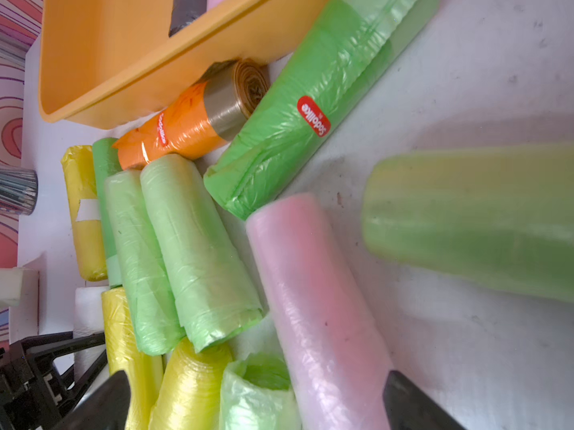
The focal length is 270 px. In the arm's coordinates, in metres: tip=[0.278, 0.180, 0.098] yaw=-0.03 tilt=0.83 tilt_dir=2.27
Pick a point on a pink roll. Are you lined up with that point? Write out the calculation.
Pink roll: pixel (322, 317)
Spot straight below the gripper: (310, 355)
Gap right in the image ≈ 0.005 m
Gap up in the image ≈ 0.017 m
Image right, in the arm's axes = (cos(yaw), sin(yaw)) = (cos(-0.03), sin(-0.03)) = (1.000, -0.030)
Image up, in the arm's axes = (-sin(yaw), cos(yaw)) = (0.030, 1.000)
Move = gap right × image right + gap up × image up = 0.005 × (1.000, -0.030) + 0.017 × (0.030, 1.000) = (0.006, 0.017) m
Goal = tip + move = (0.278, 0.180) + (0.006, 0.017) = (0.284, 0.197) m
Distance to move = √(0.006² + 0.017²) = 0.018 m
Lined up (within 0.02 m)? 0.018 < 0.02, so yes
